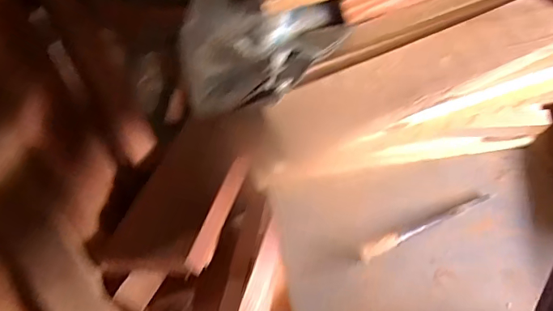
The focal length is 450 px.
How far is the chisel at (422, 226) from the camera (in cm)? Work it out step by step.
Edge pixels: (359, 258), (487, 194)
Physical span: about 21.6 cm
Span in the image = sqrt((487 - 359)^2 + (258 - 194)^2) = 143 px
Distance = focal length * physical span / span in the image = 450 * 21.6 / 143 = 68.0 cm
